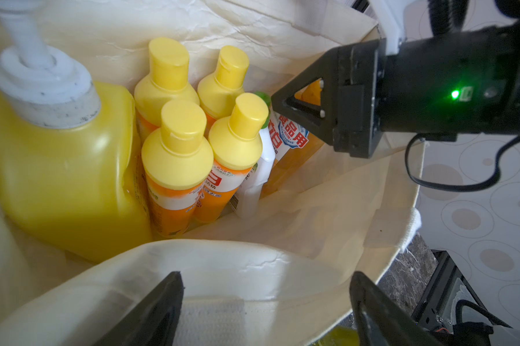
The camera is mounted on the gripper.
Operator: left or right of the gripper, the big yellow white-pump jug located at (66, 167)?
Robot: Left
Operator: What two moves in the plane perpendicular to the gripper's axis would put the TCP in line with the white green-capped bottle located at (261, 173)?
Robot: Left: 0.006 m, down: 0.032 m
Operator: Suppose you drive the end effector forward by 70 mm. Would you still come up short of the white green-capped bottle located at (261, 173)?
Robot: Yes
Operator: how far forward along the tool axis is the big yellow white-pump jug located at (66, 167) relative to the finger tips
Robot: 0.038 m
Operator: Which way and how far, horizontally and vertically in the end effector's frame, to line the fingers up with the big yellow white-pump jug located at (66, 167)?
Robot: Left: 0.114 m, up: 0.040 m
